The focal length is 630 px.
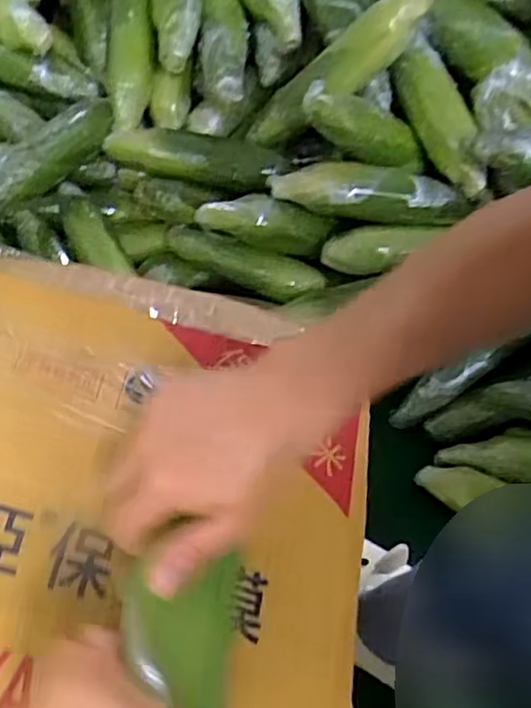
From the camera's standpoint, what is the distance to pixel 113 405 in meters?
0.395

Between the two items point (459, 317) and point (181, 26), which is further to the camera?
point (181, 26)

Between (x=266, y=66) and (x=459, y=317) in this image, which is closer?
(x=459, y=317)

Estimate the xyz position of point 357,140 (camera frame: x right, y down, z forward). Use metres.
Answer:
(0.088, -0.217, 0.745)

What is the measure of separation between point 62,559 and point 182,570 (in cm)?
9.5

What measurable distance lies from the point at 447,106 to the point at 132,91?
34.5 centimetres

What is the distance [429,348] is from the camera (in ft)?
1.167

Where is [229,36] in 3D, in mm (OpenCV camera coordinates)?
(-49, -341, 765)

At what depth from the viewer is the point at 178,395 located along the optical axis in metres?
0.327

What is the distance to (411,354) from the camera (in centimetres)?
35.0

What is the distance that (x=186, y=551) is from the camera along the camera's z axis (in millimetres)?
283

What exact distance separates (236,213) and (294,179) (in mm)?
70

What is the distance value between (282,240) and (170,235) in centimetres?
13.3

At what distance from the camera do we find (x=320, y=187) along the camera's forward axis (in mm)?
751

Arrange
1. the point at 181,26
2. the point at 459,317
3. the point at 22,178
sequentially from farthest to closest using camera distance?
the point at 181,26
the point at 22,178
the point at 459,317

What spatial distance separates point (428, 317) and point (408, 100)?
54.2 cm

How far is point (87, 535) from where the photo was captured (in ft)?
1.134

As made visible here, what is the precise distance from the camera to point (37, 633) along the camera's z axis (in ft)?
1.003

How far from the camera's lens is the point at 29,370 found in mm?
396

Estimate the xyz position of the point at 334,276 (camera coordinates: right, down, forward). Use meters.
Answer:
(0.076, -0.085, 0.823)

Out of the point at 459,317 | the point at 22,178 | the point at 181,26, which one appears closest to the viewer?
the point at 459,317

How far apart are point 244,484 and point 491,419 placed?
54.3 centimetres
